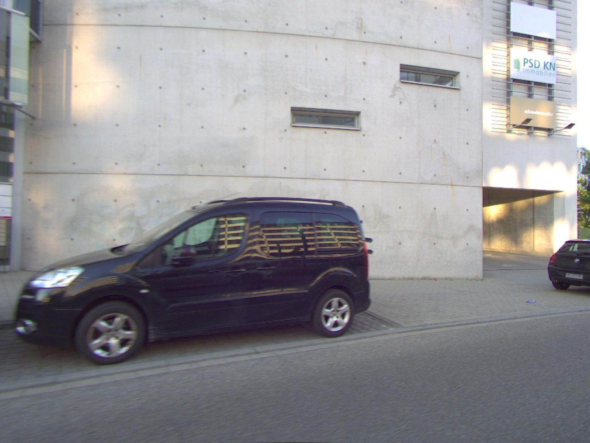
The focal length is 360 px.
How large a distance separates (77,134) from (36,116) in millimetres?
1290

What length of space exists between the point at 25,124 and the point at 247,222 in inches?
371

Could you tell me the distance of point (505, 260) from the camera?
1726 centimetres

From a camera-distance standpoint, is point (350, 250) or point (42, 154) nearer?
point (350, 250)

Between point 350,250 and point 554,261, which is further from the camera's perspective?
point 554,261

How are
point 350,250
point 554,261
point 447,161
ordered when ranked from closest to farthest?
point 350,250, point 554,261, point 447,161

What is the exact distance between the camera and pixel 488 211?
23.2 meters

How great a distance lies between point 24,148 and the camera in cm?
1012

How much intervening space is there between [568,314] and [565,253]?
3.04m

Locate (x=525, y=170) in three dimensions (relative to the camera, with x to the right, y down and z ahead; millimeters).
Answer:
(12542, -2671, 19726)

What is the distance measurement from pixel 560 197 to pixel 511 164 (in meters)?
3.89

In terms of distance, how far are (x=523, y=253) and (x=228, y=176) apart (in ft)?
58.0

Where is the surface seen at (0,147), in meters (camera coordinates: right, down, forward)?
(-9.41, -2.26, 11.67)

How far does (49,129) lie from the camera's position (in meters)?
10.1

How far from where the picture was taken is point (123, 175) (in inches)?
396

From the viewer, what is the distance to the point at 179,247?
4031 mm

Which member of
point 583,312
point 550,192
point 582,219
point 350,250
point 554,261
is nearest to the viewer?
point 350,250

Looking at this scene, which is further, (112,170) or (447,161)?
(447,161)

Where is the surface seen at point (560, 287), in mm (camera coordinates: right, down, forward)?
(7369, 1759, 10046)

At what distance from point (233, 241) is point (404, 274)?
703 centimetres

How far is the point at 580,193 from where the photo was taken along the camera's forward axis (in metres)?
32.7

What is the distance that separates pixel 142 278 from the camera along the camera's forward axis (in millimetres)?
3894

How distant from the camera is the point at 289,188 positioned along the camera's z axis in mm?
10373
